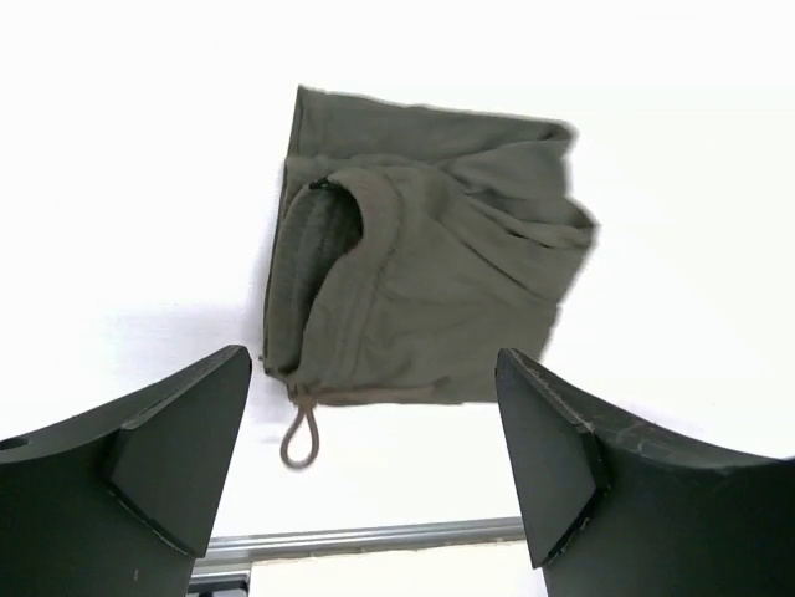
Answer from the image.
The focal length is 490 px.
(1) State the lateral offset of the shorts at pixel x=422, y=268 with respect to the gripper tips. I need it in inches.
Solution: 1.3 inches right
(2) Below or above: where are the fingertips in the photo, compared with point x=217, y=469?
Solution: above
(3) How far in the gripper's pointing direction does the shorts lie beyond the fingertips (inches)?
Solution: about 7.5 inches
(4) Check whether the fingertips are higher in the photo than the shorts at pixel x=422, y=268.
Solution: no
